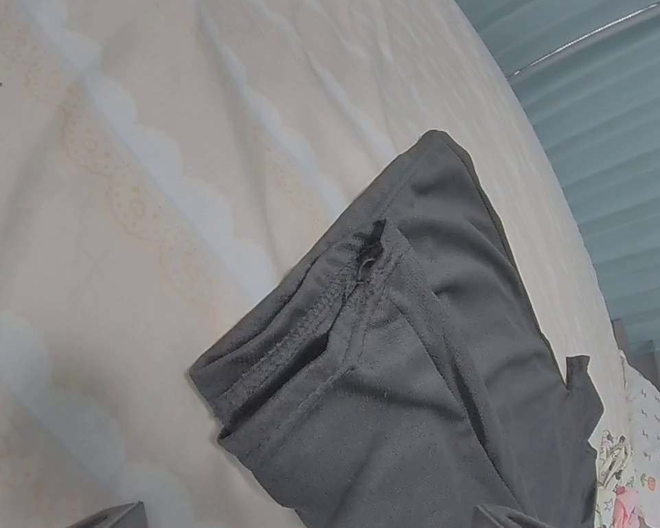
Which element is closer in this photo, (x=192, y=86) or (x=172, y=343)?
(x=172, y=343)

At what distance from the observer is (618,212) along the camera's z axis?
4.508 ft

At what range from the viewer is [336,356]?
5.36 inches

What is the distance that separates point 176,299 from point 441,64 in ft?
1.75

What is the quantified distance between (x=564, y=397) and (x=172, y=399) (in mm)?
470

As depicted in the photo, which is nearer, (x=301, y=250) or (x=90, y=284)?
(x=90, y=284)

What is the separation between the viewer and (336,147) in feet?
0.68

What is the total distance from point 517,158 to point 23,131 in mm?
726

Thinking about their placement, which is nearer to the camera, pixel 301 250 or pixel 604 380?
pixel 301 250

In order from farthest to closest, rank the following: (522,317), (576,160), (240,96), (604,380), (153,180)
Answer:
(576,160) → (604,380) → (522,317) → (240,96) → (153,180)

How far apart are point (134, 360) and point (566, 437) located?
0.48m

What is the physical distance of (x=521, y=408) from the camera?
26.8 cm

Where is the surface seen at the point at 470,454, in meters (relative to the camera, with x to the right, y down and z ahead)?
(0.088, 0.112, 0.189)

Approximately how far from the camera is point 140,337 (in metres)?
0.10

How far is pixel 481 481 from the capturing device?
0.632 ft

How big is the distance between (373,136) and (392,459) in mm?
200

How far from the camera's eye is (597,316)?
0.93m

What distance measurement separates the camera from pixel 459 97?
478 millimetres

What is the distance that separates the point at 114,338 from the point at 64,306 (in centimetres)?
1.7

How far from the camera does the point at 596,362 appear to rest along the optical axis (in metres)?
0.71

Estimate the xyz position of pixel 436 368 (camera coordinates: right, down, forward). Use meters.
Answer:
(0.057, 0.054, 0.181)

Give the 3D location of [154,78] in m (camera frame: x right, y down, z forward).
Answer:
(-0.070, -0.080, 0.134)

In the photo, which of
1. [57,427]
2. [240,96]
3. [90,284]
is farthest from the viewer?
[240,96]
